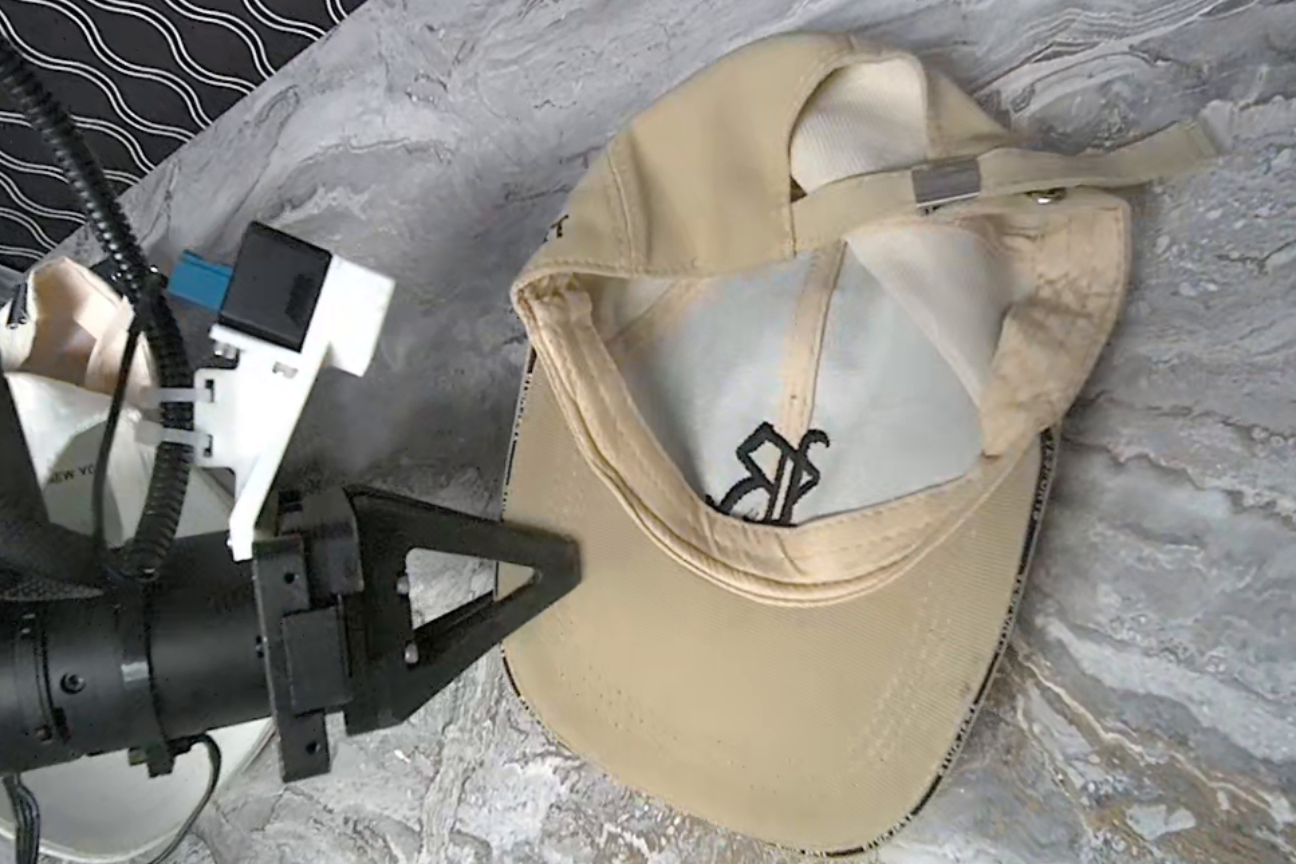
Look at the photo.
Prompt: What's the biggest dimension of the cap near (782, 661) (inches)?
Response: It comes to about 10 inches.

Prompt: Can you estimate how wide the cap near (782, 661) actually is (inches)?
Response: 7 inches or so.

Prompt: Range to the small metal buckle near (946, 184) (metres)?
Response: It's 0.29 metres away.

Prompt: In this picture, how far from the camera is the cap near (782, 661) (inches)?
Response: Somewhere near 12 inches.

